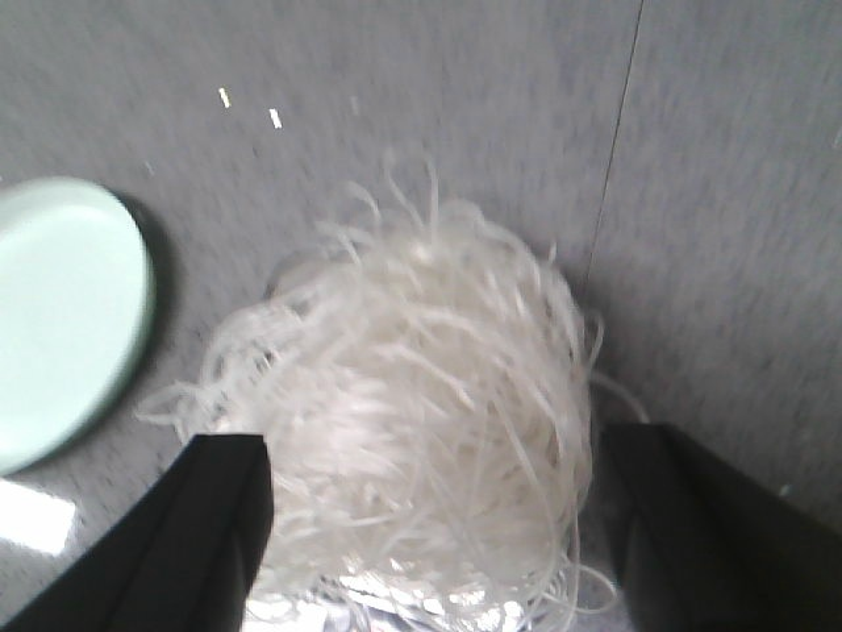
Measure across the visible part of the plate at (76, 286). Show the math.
Physical size: about 15.5 cm
Edge pixels: (76, 179), (76, 432)
Size in pixels = 432 - 179 = 253 px
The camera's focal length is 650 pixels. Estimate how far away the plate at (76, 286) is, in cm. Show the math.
Distance = focal length * physical size / size in pixels = 650 * 15.5 / 253 = 39.8 cm
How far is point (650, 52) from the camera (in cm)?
34.9
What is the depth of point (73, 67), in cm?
48.0
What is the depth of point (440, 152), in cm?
36.3
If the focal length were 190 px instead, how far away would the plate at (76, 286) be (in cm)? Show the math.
Distance = focal length * physical size / size in pixels = 190 * 15.5 / 253 = 11.6 cm
